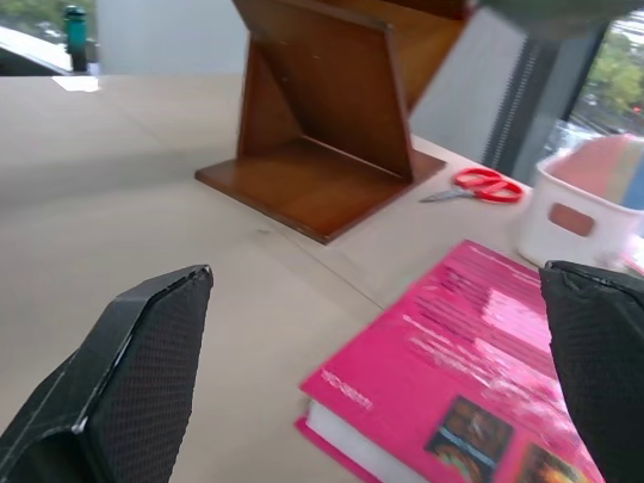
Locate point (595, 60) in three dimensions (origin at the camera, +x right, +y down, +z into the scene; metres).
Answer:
(0.508, -0.337, 0.845)

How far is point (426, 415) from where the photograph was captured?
8.92 inches

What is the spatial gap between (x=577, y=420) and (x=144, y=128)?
21.03 inches

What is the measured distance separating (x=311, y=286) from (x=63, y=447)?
28.7 centimetres

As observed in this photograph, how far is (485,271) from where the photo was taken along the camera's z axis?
370 mm

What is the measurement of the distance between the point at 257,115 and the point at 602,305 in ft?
1.466

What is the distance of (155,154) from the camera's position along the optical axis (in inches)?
18.83

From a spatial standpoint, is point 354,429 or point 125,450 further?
point 354,429

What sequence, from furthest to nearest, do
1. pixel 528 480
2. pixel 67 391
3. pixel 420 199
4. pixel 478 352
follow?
1. pixel 420 199
2. pixel 478 352
3. pixel 528 480
4. pixel 67 391

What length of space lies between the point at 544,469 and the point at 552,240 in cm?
24.7

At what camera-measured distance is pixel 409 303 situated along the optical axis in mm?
305

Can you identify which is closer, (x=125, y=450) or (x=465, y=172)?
(x=125, y=450)

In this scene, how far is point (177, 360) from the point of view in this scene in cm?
8.2

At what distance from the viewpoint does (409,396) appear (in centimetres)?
23.6

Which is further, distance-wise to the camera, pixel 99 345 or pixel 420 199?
pixel 420 199

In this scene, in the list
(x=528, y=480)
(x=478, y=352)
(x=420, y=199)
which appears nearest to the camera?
(x=528, y=480)

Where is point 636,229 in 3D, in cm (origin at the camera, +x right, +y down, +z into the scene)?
(25.3, -1.0, 37.0)

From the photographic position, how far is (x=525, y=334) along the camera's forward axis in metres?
0.297

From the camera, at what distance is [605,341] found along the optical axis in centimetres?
7.6

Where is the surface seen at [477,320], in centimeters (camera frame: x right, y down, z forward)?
(10.1, 5.1, 30.4)

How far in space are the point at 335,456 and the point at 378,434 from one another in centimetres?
2.8

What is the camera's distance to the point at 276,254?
373 mm

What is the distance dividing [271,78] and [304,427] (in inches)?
14.29
